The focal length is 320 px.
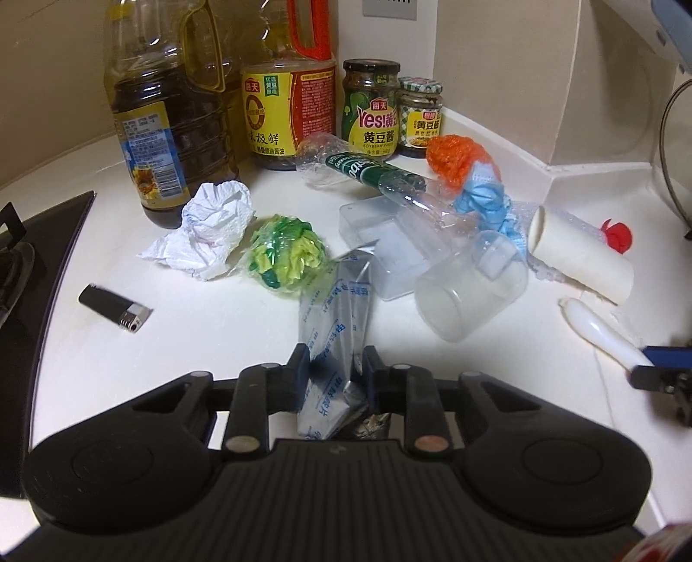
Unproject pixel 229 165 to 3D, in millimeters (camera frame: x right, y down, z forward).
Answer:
(-105, -103, 292)

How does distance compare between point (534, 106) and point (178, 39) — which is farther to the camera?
point (534, 106)

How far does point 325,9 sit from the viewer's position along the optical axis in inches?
9.91

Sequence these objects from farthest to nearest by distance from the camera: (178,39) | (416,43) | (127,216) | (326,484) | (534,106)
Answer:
1. (416,43)
2. (127,216)
3. (534,106)
4. (178,39)
5. (326,484)

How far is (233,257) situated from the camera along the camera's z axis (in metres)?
0.245

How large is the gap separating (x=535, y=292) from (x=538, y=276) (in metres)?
0.018

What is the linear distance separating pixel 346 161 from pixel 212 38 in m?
0.171

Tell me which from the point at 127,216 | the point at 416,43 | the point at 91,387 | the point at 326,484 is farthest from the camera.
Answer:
the point at 416,43

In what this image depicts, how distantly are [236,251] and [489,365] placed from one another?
0.668 ft

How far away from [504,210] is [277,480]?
9.17 inches

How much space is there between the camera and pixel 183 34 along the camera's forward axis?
0.629ft

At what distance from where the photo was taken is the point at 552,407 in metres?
0.065

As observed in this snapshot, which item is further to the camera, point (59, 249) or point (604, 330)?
point (59, 249)

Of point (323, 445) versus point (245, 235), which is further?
point (245, 235)

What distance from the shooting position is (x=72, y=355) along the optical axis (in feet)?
0.595

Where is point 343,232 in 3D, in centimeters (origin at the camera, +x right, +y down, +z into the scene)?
(0.6, -3.2, 26.9)

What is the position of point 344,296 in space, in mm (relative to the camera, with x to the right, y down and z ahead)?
(4, 12, 157)

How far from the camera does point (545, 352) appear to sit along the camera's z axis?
7.22 inches

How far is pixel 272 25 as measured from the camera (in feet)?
0.828

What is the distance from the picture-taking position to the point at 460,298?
0.646 ft

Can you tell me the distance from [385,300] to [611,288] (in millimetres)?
202

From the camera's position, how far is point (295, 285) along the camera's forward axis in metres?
0.222

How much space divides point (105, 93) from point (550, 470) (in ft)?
1.922
